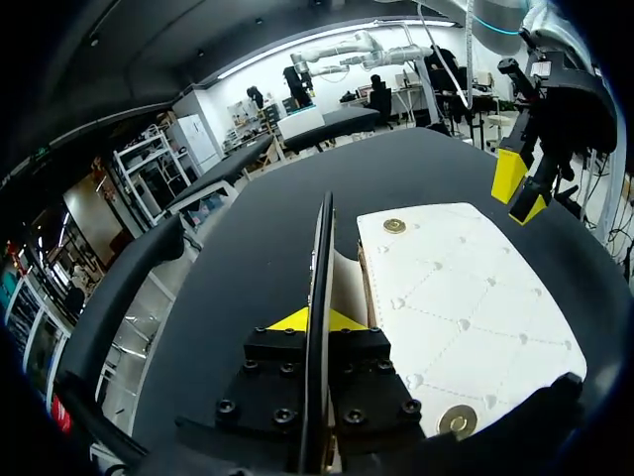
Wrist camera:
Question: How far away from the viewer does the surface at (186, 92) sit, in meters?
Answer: Around 3.932 meters

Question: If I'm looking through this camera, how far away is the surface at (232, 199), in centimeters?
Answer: Around 138.6 centimeters

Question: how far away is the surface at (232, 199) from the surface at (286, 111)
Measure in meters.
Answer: Around 4.215 meters

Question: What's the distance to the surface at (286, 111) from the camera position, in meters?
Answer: Around 4.518 meters

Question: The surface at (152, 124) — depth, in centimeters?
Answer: Around 286.2 centimeters

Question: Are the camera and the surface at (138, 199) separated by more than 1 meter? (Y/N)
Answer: Y

